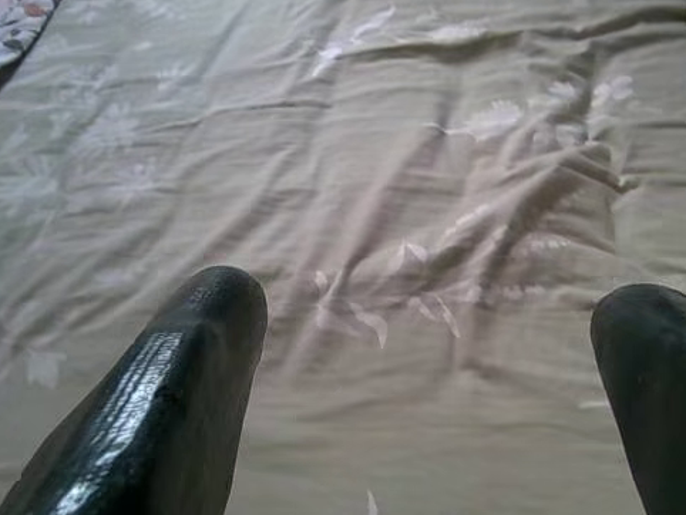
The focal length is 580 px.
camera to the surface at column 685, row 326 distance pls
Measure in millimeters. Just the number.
72
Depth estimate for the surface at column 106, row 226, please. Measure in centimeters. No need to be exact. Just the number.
57
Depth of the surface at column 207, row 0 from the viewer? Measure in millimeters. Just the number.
795
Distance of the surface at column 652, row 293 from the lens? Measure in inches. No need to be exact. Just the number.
3
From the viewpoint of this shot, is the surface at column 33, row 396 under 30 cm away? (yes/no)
no
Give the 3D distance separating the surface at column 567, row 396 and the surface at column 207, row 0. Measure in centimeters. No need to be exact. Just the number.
69
